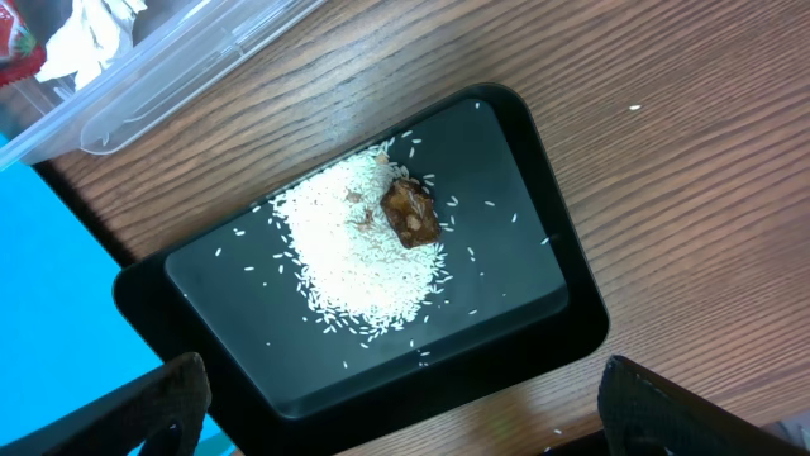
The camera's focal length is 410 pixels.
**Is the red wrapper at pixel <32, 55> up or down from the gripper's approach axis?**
Shift up.

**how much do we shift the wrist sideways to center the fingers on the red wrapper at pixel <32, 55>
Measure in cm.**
From here, 20.0 centimetres to the left.

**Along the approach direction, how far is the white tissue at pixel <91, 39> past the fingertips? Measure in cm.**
About 16.3 centimetres.

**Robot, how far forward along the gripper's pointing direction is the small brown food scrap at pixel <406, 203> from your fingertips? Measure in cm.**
Roughly 16.1 centimetres.

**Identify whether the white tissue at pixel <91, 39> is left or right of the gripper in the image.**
Looks like left.

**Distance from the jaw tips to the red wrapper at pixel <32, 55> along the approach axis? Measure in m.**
0.164 metres ahead.

